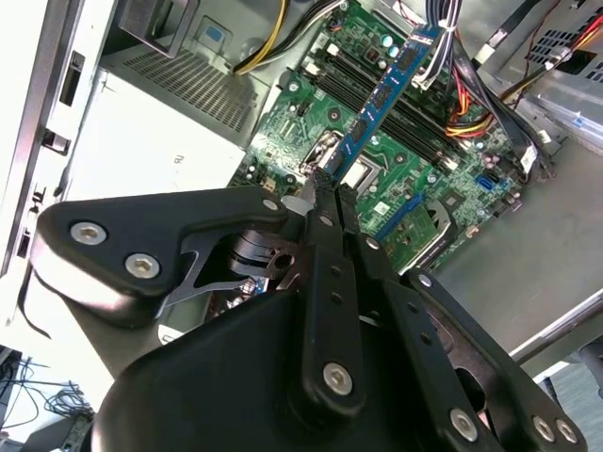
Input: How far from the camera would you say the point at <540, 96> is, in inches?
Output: 10.1
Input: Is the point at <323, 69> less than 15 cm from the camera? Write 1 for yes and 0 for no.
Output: 0
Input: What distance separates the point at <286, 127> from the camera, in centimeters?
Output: 33.6
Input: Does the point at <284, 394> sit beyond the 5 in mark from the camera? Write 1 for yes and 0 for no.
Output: 0
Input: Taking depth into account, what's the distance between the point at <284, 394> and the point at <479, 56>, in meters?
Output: 0.276
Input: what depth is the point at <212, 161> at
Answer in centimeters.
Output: 20.3
